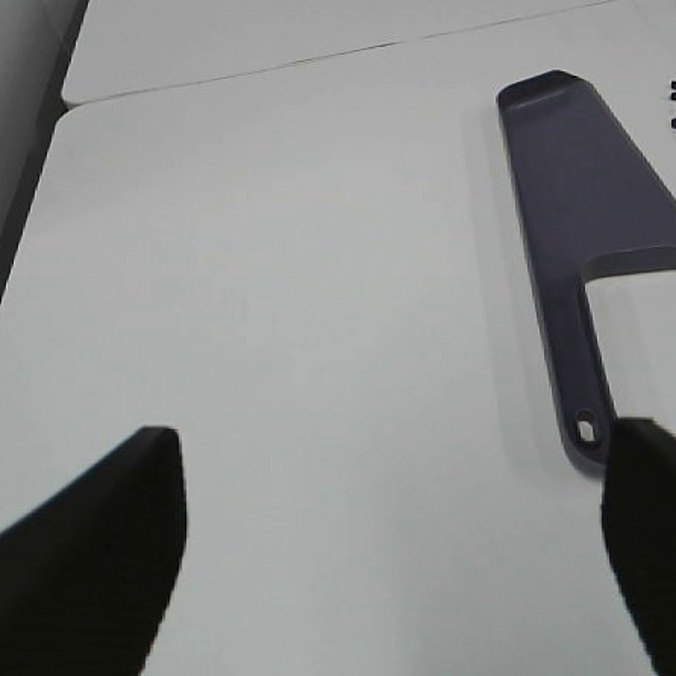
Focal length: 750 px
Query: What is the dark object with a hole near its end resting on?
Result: It is resting on a white tabletop.
Query: Sideways distance, fingertips to the dustpan seen at 597,206? [metres] Count right as positive.
Result: 0.144
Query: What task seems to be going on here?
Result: The gripper seems to be getting ready to pick up a dark dustpan-like object.
Query: How far is the dustpan seen at 597,206 beyond where the jaws currently end, along the gripper axis? [metres]
Result: 0.381
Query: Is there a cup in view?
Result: No, there is no cup.
